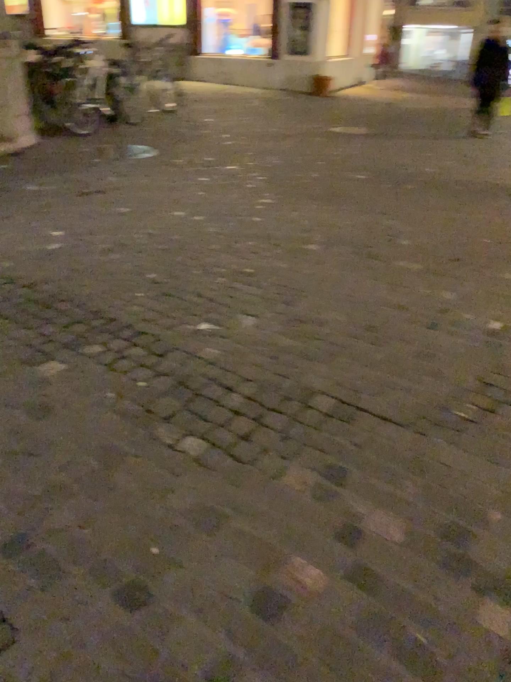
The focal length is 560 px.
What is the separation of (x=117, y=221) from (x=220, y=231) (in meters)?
0.79

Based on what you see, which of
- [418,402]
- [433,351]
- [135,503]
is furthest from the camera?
[433,351]

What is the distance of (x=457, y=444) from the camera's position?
197 centimetres

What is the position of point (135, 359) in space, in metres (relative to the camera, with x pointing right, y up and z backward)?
(-0.49, -0.11, -2.35)

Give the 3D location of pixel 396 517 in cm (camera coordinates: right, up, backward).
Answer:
(42, -54, -165)

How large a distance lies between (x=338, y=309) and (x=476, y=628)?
1740mm

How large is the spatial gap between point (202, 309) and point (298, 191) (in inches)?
95.1

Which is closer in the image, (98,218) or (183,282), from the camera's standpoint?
(183,282)

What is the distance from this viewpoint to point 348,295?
3029mm

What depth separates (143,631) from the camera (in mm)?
1303

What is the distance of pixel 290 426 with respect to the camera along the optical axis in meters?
2.02

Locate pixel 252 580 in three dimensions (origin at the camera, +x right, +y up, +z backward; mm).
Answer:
(-4, -629, -1439)

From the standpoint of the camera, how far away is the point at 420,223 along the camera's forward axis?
4254 millimetres

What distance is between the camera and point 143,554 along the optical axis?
1492 mm

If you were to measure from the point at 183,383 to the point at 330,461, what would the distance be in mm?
673

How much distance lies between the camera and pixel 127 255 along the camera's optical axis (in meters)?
3.44

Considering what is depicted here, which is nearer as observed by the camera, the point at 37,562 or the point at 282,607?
the point at 282,607

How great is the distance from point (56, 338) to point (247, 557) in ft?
4.67

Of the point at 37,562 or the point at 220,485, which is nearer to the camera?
the point at 37,562

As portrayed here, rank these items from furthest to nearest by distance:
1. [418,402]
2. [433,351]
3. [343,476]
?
[433,351] → [418,402] → [343,476]

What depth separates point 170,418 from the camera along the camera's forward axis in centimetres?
202

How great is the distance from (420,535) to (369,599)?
280 mm

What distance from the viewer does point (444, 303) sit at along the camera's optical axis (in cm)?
301
